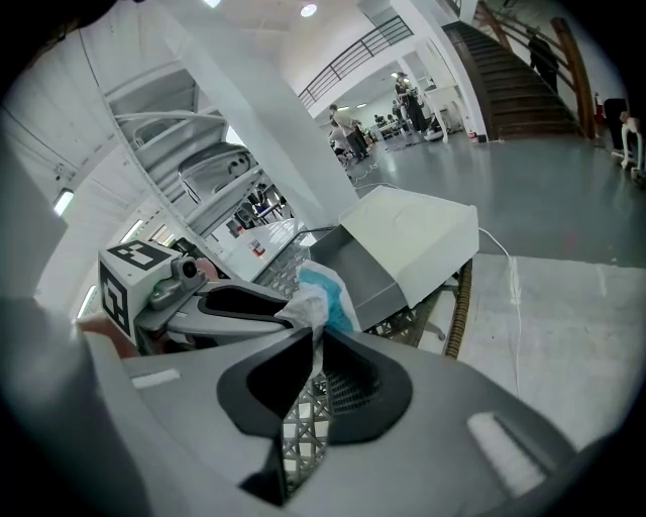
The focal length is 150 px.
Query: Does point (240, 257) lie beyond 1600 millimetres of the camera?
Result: No.
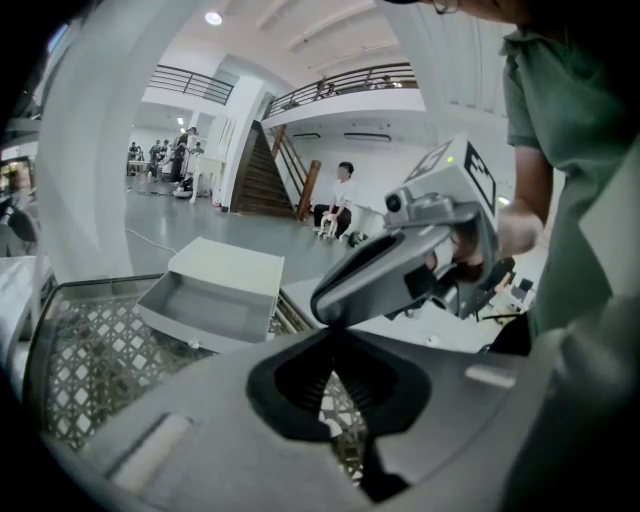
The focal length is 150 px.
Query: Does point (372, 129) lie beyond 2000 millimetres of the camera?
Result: Yes.
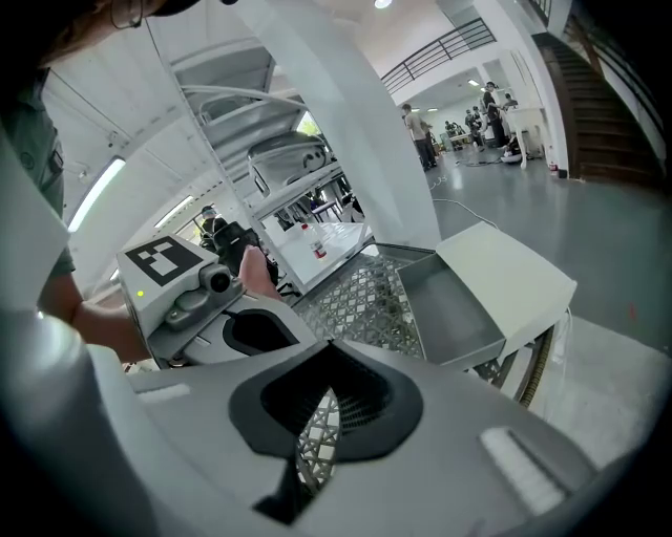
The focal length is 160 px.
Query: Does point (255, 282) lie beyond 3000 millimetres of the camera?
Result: No.
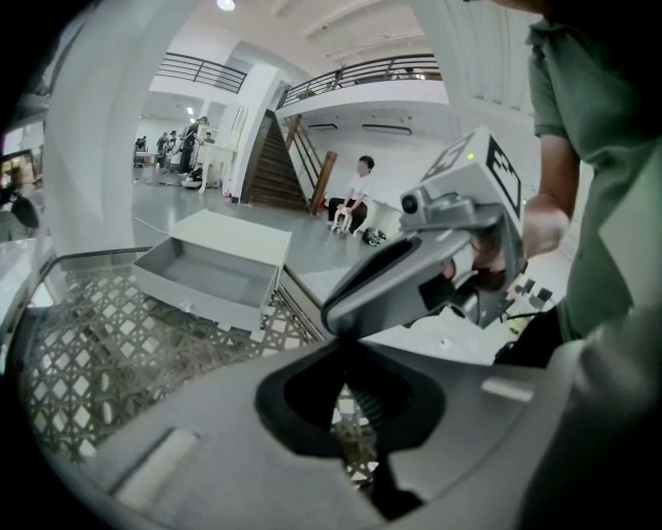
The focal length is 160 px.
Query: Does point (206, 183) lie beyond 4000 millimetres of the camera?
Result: No.
